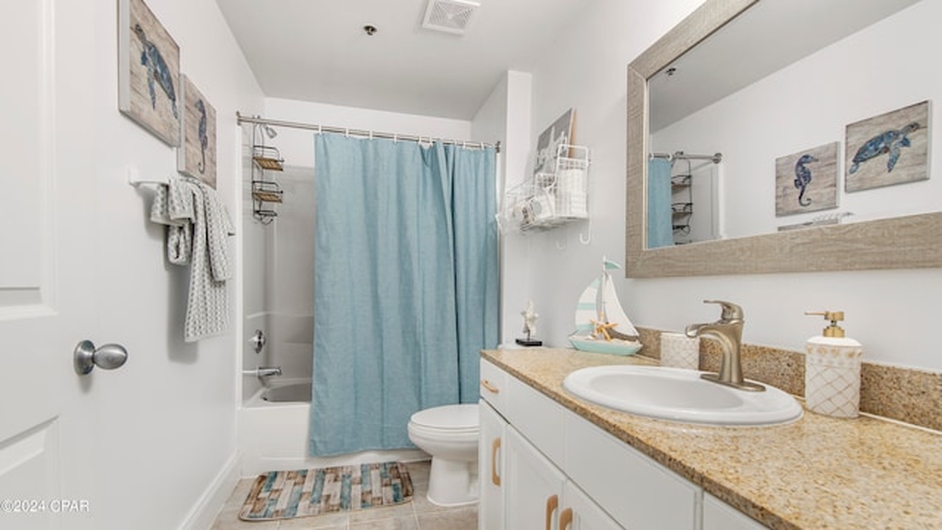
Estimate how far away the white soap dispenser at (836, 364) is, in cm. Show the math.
Edges: (835, 311), (831, 417)
Real span ≈ 20.2 cm
Span in the image = sqrt((835 - 831)^2 + (417 - 311)^2) = 106 px
Focal length ≈ 410 px
Depth = focal length * real span / span in the image = 410 * 20.2 / 106 = 78.1 cm
